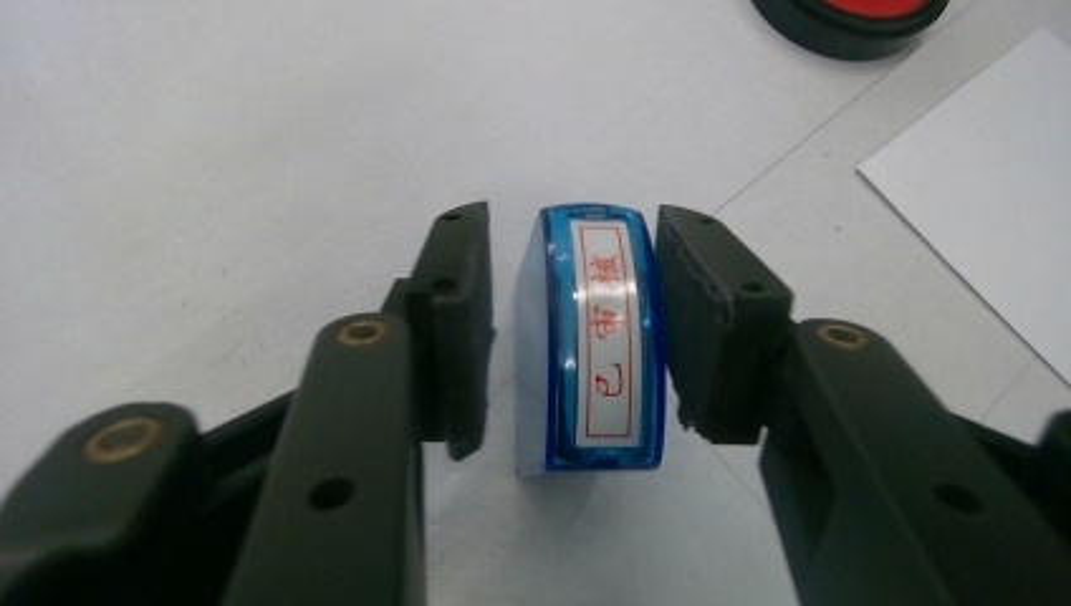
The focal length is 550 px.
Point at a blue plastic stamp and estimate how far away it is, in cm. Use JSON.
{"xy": [589, 359], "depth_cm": 9.4}
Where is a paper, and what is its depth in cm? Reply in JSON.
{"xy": [971, 172], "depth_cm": 17.6}
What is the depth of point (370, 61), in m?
0.167
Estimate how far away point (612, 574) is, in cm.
13.0
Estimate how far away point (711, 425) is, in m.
0.083
